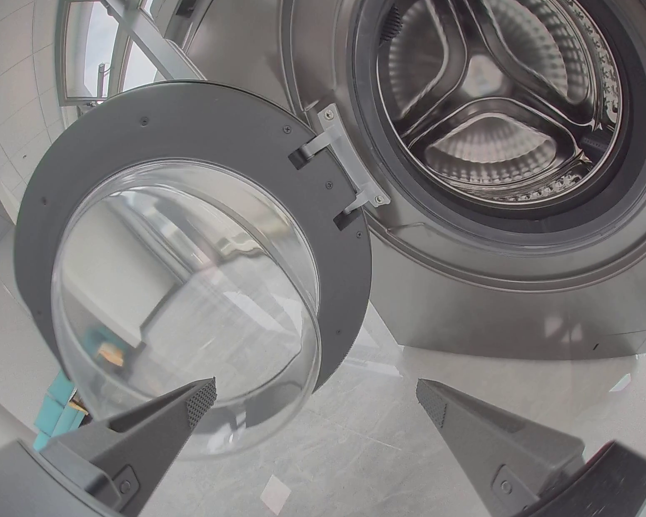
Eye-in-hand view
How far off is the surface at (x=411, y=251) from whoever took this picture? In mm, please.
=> 296
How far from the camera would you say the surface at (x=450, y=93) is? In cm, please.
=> 33.0
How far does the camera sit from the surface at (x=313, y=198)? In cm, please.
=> 22.0
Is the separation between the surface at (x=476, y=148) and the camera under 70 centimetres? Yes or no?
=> Yes.
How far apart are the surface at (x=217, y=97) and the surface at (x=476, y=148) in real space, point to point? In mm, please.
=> 477
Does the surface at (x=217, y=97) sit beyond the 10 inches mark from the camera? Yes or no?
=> No.
